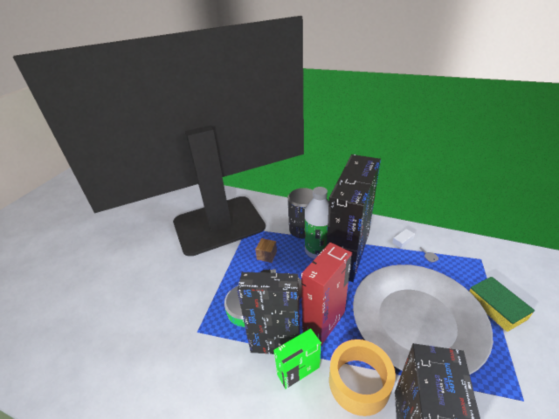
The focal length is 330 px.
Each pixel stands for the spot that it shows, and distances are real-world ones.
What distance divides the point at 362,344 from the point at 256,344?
0.594 feet

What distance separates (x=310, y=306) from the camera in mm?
549

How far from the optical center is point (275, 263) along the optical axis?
2.508 feet

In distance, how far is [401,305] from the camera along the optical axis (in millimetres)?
654

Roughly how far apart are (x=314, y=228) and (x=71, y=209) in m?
0.744

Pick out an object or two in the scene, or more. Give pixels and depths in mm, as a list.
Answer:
- box [353, 207]: 588 mm
- sponge [501, 304]: 612 mm

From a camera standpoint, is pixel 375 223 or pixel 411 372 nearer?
pixel 411 372

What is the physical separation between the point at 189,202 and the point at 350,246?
53.2 cm

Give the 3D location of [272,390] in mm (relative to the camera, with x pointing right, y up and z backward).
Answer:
(-12, -301, -546)

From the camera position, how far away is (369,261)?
75.3 centimetres

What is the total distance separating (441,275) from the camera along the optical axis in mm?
684

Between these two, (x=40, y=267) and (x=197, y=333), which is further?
(x=40, y=267)

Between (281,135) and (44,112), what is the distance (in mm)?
477

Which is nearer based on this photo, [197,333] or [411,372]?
[411,372]

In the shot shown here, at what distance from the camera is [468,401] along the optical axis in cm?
38.1

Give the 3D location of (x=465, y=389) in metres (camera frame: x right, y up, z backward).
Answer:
(0.221, -0.215, -0.391)

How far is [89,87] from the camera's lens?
22.92 inches

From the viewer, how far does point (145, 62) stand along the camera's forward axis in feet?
1.959
